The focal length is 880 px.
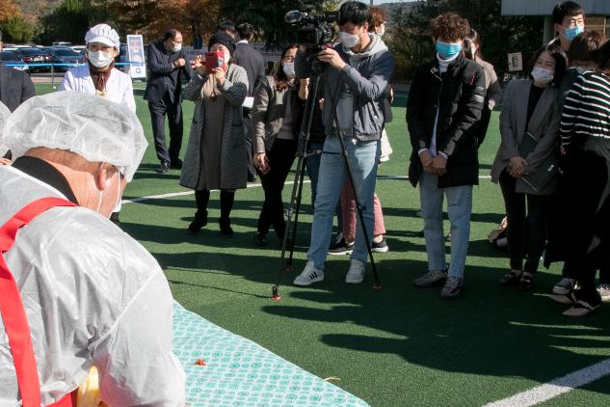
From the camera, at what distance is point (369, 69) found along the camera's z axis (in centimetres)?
656

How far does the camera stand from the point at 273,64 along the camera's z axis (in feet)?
29.4

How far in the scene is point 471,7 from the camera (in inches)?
1418

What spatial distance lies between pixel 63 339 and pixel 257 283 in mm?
5024

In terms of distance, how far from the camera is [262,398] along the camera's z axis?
268cm

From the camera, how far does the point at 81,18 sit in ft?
160

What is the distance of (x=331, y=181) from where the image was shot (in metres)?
6.62

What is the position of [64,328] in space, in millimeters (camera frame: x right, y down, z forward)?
(-548, 284, 1963)

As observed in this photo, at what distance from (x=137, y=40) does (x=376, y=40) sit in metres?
11.1

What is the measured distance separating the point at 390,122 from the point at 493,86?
9919mm

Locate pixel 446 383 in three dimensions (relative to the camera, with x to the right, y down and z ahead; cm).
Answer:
(80, 102, 500)

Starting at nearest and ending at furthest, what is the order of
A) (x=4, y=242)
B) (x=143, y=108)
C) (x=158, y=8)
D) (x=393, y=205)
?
(x=4, y=242) < (x=393, y=205) < (x=143, y=108) < (x=158, y=8)

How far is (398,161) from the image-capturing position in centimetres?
1338

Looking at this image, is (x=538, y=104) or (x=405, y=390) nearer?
(x=405, y=390)

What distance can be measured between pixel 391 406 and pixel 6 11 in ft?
152

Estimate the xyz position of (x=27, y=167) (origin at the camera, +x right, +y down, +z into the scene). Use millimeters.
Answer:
(-710, -92, 2215)

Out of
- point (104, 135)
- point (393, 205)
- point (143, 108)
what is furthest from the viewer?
point (143, 108)

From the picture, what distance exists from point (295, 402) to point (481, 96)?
4.18 metres

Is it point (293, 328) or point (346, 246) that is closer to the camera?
point (293, 328)

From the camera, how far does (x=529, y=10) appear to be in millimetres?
30563

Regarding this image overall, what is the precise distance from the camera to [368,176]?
6.63 m

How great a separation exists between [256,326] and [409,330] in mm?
1025

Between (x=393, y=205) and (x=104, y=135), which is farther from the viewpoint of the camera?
(x=393, y=205)
